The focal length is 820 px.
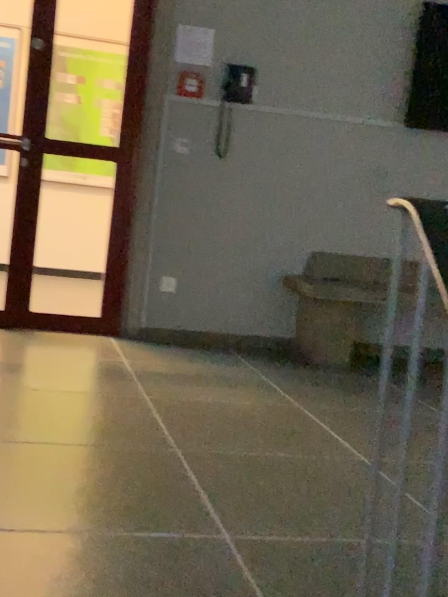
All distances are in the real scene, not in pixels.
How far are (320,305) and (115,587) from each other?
2.99 meters

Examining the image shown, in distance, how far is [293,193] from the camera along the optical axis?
4.90m

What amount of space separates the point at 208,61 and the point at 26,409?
98.4 inches

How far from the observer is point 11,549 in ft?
6.27

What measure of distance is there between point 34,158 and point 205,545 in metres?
3.02

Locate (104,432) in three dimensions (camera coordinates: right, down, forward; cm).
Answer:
(-42, 47, 290)

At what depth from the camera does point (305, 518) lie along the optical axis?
7.66ft

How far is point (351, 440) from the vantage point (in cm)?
321

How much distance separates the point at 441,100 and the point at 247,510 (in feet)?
11.1

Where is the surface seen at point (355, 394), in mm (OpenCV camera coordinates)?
(633, 460, 4046)

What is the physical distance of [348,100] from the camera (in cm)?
490

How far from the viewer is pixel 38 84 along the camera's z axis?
14.7 ft

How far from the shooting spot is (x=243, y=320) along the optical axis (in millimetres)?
4935

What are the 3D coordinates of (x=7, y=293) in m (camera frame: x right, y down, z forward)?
(-1.24, -0.03, 4.64)

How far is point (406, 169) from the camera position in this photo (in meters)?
5.00

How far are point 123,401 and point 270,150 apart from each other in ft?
6.85

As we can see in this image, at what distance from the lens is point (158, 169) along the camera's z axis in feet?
15.4

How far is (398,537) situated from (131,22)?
374 centimetres
